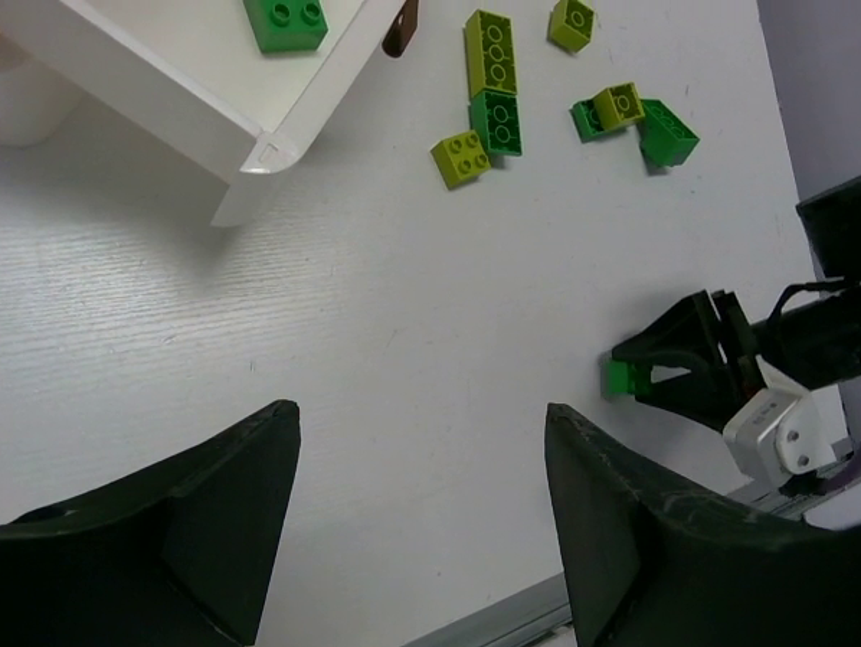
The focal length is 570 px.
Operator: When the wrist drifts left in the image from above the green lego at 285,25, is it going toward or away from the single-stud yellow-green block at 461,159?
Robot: away from
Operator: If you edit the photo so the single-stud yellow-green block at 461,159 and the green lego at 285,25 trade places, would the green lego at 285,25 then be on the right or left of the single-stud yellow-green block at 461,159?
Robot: right
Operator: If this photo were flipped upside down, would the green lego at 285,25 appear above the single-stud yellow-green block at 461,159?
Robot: no
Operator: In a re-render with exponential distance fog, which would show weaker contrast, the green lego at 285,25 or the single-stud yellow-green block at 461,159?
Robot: the single-stud yellow-green block
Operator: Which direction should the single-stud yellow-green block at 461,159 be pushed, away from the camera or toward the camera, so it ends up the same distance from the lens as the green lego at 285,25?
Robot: toward the camera
